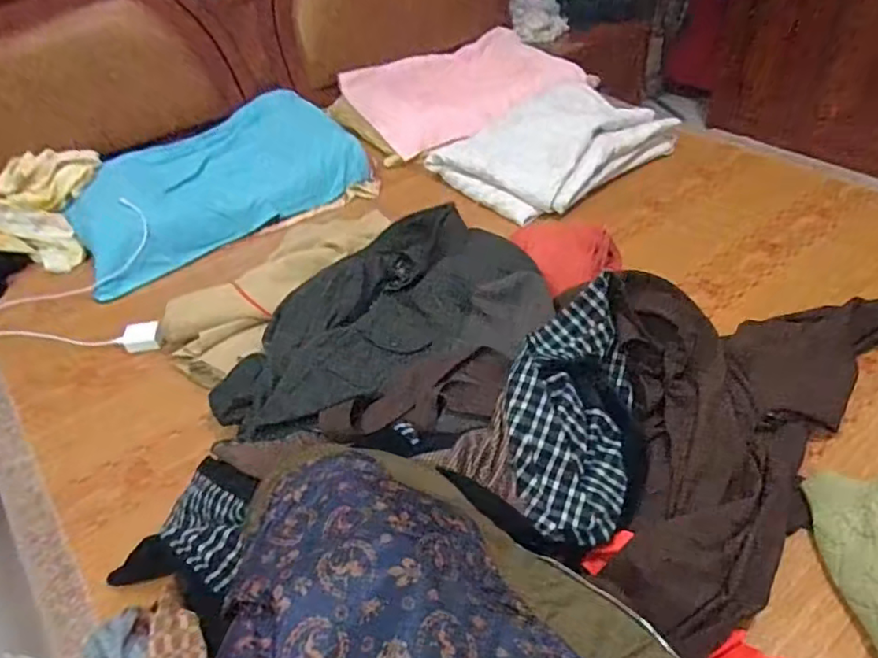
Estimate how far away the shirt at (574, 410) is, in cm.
73.5
